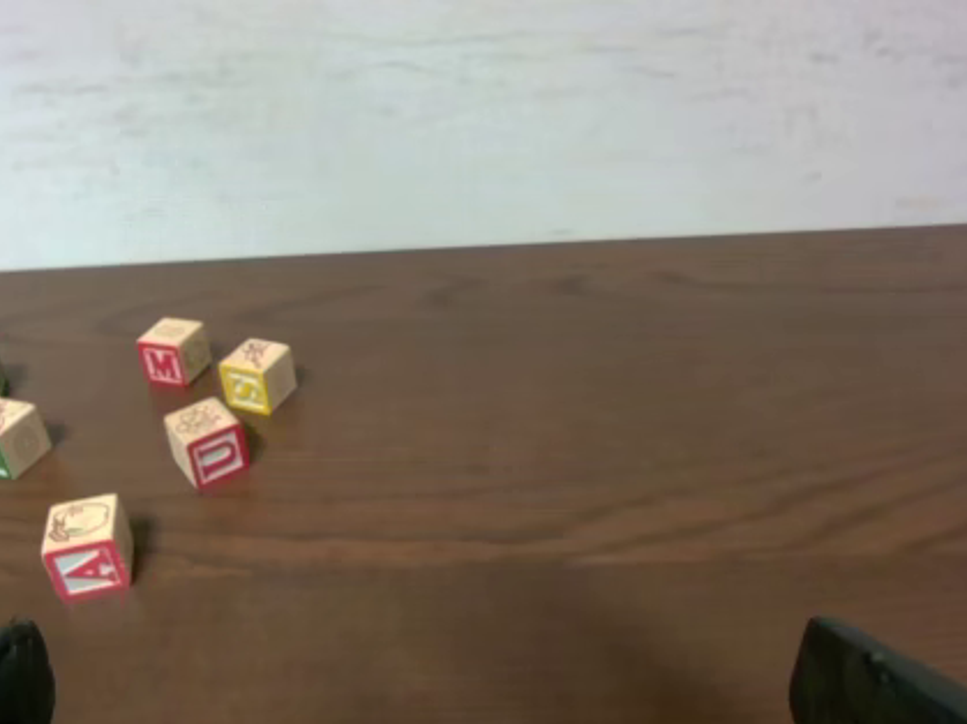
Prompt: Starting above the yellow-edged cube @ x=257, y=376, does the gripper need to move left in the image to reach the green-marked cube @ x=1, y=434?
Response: yes

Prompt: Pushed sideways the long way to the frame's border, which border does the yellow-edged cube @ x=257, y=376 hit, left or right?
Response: right

